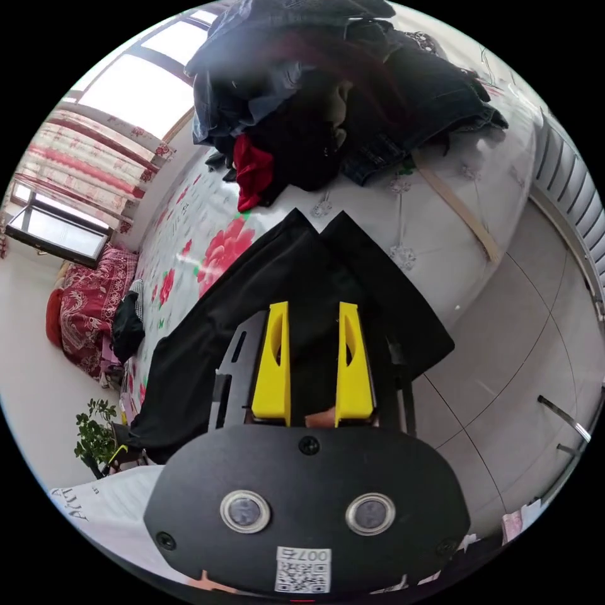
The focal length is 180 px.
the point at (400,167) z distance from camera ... 0.213 m.
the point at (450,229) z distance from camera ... 0.167 m.
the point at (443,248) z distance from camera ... 0.169 m.
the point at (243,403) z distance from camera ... 0.062 m.
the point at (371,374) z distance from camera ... 0.071 m.
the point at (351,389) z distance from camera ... 0.066 m.
